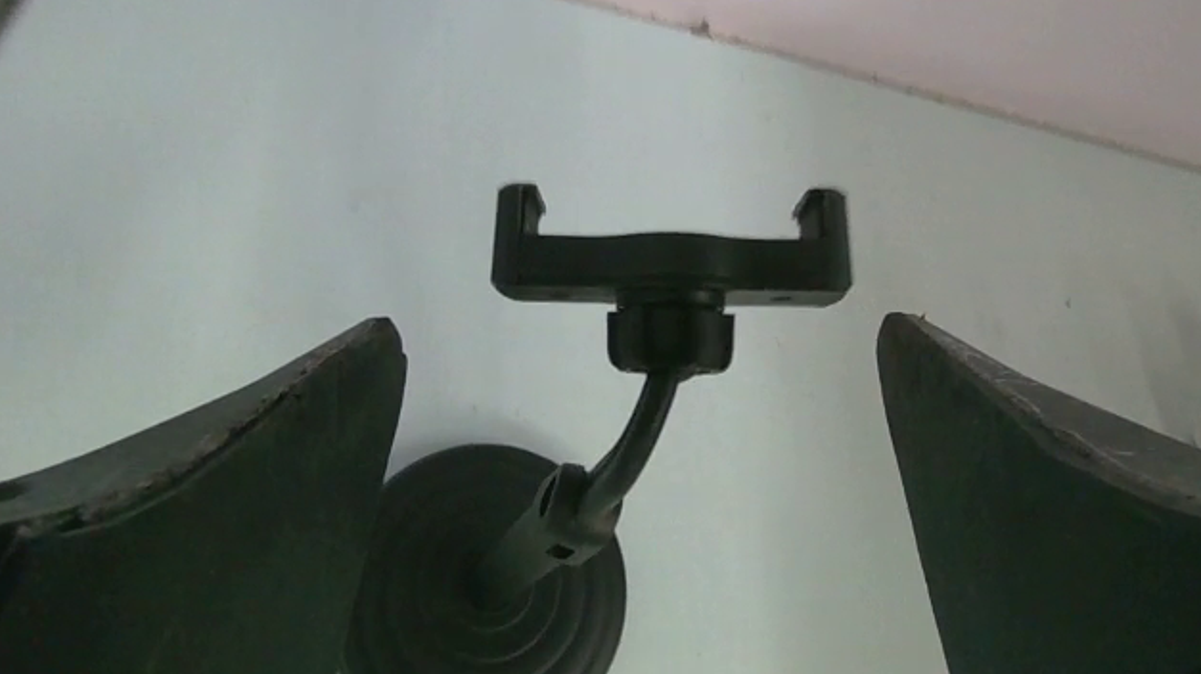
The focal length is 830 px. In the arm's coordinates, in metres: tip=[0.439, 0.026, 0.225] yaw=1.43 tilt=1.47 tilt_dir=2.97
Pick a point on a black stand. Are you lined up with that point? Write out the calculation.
Black stand: at (491, 586)
Where the gripper would land if lowered straight down: (476, 560)
Offset right in the picture ≈ 0.003 m
Offset up in the picture ≈ -0.013 m
Picture right, in the arm's axes = (cos(yaw), sin(yaw)) = (cos(1.43), sin(1.43)) = (0.140, 0.990)
Picture up, in the arm's axes = (-sin(yaw), cos(yaw)) = (-0.990, 0.140)
Move = offset right × picture right + offset up × picture up = 0.003 × (0.140, 0.990) + (-0.013) × (-0.990, 0.140) = (0.013, 0.001) m
New position = tip + move = (0.439, 0.026) + (0.013, 0.001) = (0.452, 0.027) m
Length of the move = √(0.013² + 0.001²) = 0.013 m
Lined up (within 0.02 m)? 0.013 < 0.02, so yes
